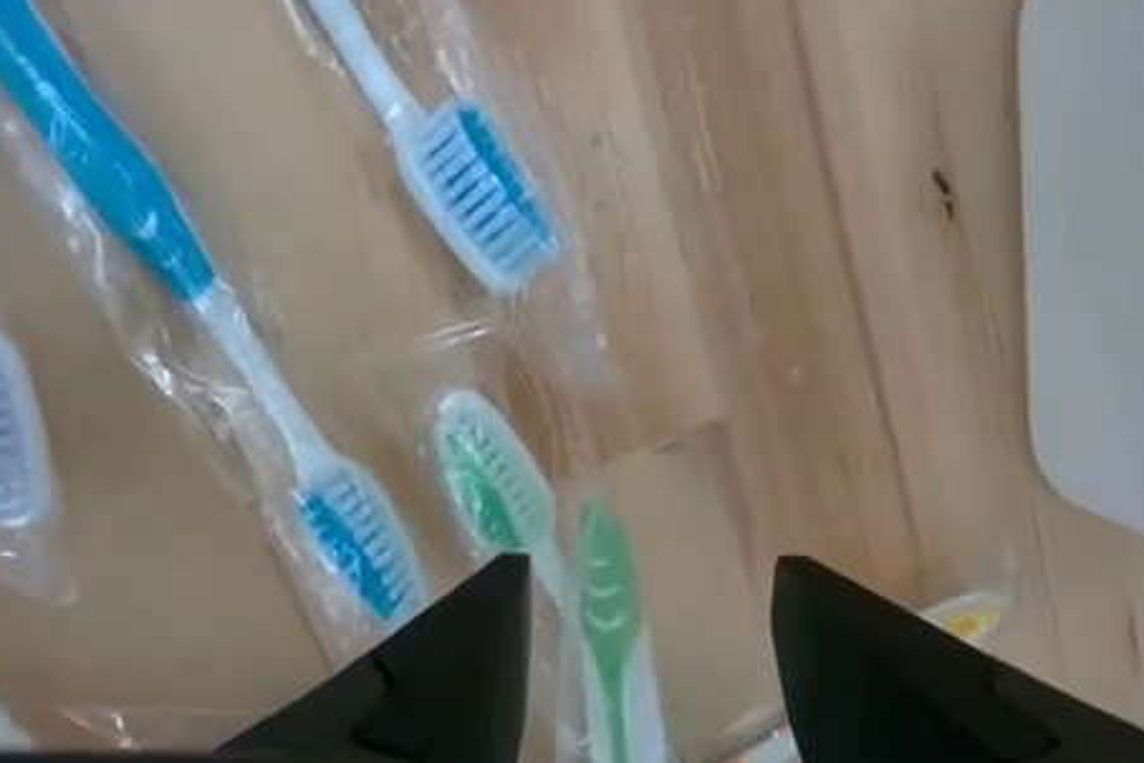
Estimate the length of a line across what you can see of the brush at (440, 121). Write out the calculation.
Actual size ≈ 1.6 cm
Opposite edges: (393, 151), (473, 102)
Size in pixels = sqrt((473 - 393)^2 + (151 - 102)^2) = 94 px
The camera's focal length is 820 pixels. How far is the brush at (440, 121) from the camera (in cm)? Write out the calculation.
Depth = focal length * actual size / size in pixels = 820 * 1.6 / 94 = 14.0 cm
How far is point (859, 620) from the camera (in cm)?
8.4
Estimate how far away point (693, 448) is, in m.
0.162
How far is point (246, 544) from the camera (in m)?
0.140
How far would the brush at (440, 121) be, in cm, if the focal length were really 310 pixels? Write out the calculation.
Depth = focal length * actual size / size in pixels = 310 * 1.6 / 94 = 5.3 cm
